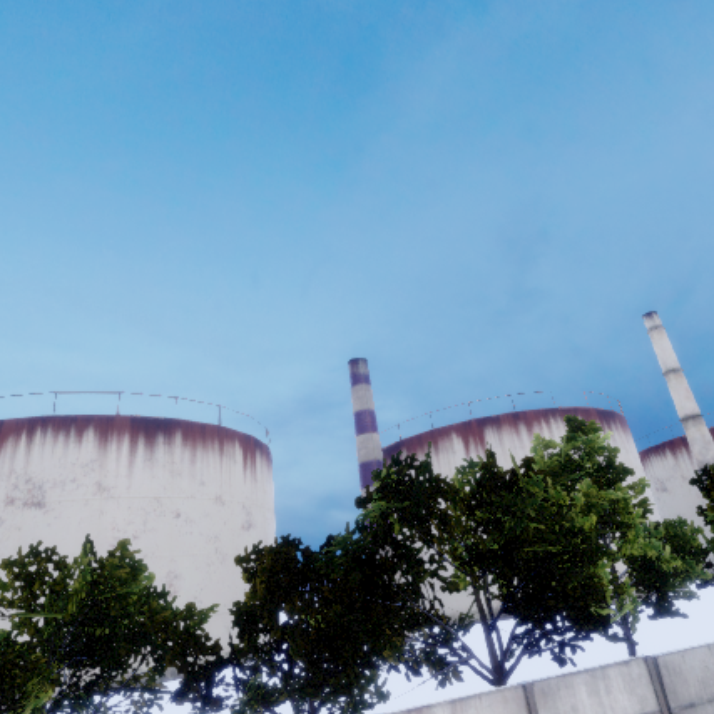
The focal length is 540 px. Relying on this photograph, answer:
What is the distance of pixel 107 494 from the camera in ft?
216

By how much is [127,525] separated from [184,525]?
6.91 meters

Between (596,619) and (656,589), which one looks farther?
(656,589)

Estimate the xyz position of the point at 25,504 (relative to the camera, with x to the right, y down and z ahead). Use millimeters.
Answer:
(-38128, 17232, 63112)

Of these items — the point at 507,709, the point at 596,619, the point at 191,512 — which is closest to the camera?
the point at 507,709

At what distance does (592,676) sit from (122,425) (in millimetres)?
68825

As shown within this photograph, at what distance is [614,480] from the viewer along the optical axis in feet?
63.6

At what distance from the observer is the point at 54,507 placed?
6346 centimetres

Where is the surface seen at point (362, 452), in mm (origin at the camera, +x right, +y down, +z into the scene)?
(767, 13793, 75938)

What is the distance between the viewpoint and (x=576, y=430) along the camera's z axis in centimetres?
2060

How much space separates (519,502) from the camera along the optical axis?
1215cm

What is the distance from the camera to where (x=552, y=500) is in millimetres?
13318

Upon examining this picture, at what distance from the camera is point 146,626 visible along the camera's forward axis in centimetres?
1460

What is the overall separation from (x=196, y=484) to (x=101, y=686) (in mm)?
61272

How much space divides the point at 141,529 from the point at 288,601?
2380 inches

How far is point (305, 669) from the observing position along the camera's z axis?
1190 centimetres

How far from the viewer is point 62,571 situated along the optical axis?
1377cm

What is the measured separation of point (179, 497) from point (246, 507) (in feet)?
38.8

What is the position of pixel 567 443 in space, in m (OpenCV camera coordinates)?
(7.93, 3.36, 20.00)

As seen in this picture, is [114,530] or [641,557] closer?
[641,557]

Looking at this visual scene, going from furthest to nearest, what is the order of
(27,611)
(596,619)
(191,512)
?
1. (191,512)
2. (27,611)
3. (596,619)

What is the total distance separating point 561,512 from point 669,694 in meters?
3.92

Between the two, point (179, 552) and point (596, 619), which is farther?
point (179, 552)
